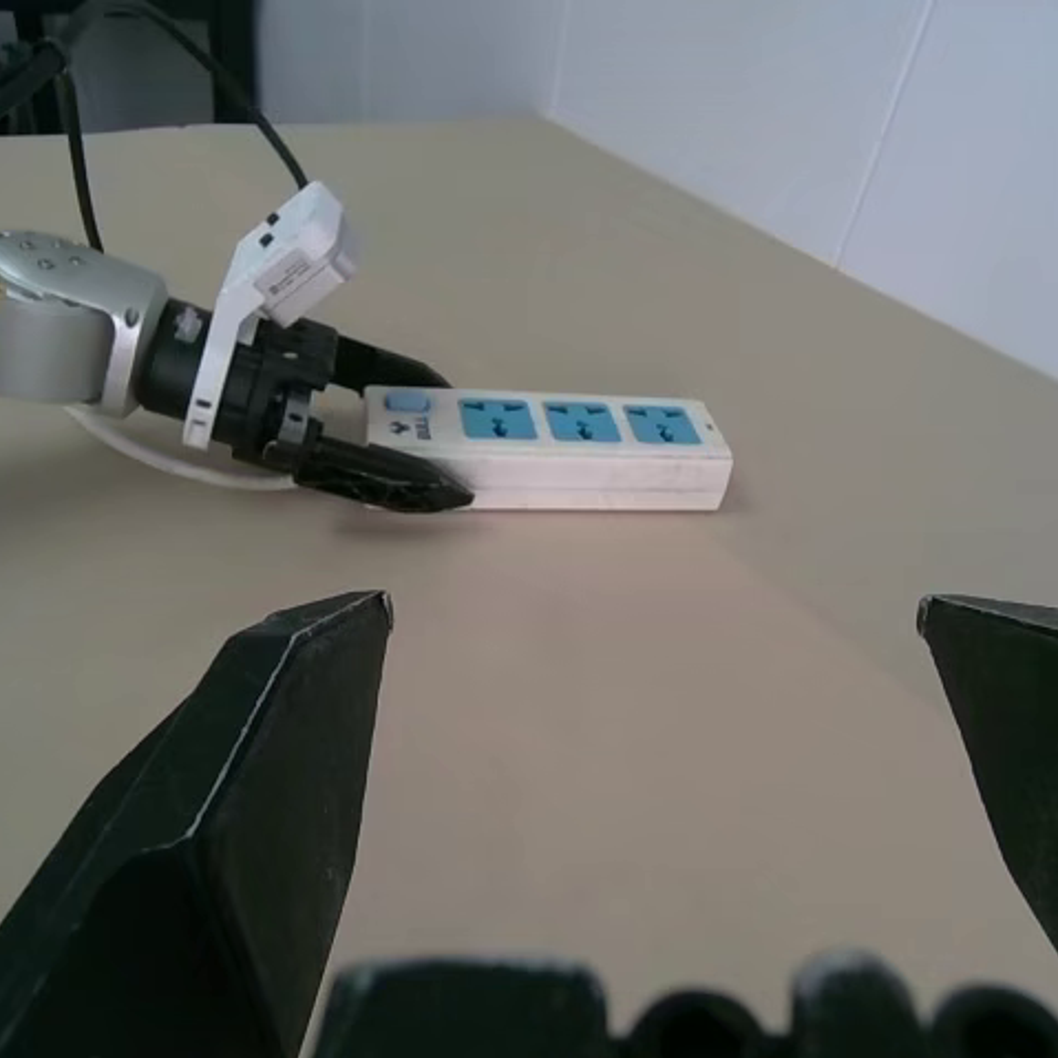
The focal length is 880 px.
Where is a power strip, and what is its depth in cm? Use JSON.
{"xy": [533, 451], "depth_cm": 40.1}
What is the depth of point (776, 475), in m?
0.50
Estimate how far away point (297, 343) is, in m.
0.36
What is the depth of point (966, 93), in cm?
63.1
